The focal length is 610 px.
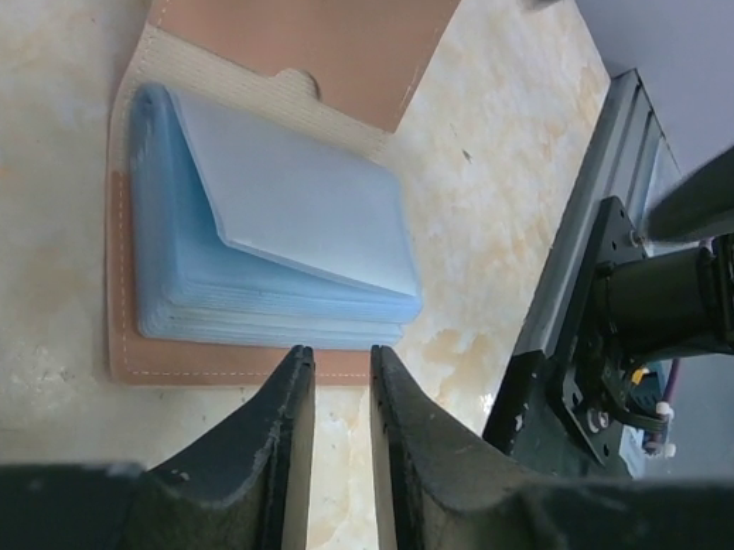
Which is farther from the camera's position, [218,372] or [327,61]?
[327,61]

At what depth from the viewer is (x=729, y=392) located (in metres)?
0.589

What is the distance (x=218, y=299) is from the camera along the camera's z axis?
0.153 m

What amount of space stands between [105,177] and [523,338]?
23.3 cm

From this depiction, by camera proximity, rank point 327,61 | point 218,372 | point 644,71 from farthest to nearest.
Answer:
point 644,71 → point 327,61 → point 218,372

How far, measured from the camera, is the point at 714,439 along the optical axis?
0.518m

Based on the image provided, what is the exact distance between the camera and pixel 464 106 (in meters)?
0.326

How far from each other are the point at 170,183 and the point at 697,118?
59.6 cm

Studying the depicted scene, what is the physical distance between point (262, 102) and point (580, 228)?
0.904 ft

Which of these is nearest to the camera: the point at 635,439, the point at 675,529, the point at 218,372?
the point at 675,529

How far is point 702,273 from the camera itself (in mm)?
339

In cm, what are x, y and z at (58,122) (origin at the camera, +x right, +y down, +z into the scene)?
(-8.0, -4.0, 15.5)

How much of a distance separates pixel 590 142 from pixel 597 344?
6.83 inches

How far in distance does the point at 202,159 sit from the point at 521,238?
22.6 centimetres

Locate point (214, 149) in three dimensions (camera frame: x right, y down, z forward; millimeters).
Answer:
(-41, -33, 160)

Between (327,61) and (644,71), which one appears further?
(644,71)

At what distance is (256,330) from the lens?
6.66 inches

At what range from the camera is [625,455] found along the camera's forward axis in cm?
36.9

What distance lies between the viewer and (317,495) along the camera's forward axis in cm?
19.4

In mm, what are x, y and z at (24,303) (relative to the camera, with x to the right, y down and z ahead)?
(-80, 7, 139)

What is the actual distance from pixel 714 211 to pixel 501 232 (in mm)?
199

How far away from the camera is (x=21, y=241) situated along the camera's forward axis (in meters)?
0.142

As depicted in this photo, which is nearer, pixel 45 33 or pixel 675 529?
pixel 675 529
